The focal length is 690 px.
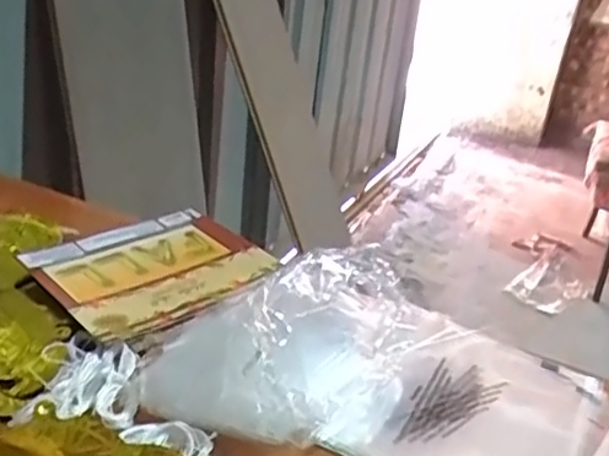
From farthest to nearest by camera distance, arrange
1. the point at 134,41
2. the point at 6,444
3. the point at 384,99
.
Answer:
the point at 384,99 → the point at 134,41 → the point at 6,444

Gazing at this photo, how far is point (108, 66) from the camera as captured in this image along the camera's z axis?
1.12 metres

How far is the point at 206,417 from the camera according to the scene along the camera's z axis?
511 millimetres

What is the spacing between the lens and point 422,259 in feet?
8.65

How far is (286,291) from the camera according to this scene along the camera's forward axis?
557mm

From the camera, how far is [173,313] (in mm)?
619

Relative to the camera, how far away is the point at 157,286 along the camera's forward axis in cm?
65.3

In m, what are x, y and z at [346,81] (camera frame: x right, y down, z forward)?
(0.150, -0.520, 2.452)

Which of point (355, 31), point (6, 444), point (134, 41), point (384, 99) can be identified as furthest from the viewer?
point (384, 99)

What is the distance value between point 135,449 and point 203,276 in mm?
224

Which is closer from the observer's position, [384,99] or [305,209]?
[305,209]

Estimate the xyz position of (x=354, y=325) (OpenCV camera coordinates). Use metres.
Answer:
(0.045, 0.087, 0.619)

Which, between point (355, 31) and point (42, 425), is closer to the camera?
point (42, 425)

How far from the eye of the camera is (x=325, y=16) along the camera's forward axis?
6.988 ft

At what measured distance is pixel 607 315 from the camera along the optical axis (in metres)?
2.35

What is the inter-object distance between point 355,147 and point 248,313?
2.27 m

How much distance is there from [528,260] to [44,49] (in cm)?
211.0

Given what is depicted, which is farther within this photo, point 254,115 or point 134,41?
point 254,115

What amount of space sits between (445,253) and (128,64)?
1.81 metres

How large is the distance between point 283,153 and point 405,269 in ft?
4.44

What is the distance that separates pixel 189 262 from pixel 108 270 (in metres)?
0.08

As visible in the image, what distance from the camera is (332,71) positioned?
223.2 cm

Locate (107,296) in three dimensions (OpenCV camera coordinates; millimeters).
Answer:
(-178, 61, 629)
